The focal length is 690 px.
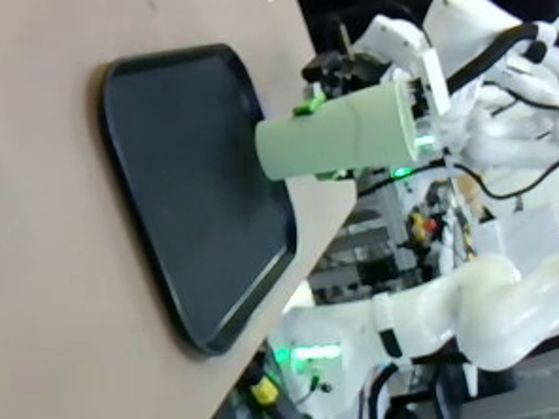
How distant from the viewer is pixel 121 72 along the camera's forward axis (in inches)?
21.87

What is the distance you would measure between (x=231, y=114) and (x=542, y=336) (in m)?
0.564

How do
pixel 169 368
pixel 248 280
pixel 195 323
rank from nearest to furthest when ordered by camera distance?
pixel 169 368 < pixel 195 323 < pixel 248 280

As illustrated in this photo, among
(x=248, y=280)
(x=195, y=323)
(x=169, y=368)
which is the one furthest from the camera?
(x=248, y=280)

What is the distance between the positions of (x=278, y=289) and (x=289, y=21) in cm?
52.0

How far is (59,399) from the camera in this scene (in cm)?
39.8

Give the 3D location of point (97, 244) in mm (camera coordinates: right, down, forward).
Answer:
(-129, 24, 478)

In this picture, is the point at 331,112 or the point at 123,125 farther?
the point at 331,112

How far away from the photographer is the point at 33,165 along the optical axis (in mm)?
433

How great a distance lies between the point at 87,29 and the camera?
53.4cm

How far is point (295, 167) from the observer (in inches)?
29.76

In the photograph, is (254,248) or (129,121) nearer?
(129,121)

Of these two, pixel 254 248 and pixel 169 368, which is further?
pixel 254 248

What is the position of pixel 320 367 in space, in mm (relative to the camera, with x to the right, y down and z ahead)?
(67, 254, 1095)

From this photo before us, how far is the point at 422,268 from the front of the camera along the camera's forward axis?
9.039 feet

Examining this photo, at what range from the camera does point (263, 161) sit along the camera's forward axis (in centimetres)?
76.9

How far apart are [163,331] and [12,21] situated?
26.1 cm

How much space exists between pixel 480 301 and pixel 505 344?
0.075 meters

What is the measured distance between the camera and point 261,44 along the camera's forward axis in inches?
36.76

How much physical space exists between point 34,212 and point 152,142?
17.6cm

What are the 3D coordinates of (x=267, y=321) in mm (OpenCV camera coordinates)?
(-13, 116, 711)

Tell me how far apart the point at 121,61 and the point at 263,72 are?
0.394m

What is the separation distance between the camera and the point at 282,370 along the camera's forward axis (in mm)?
1038
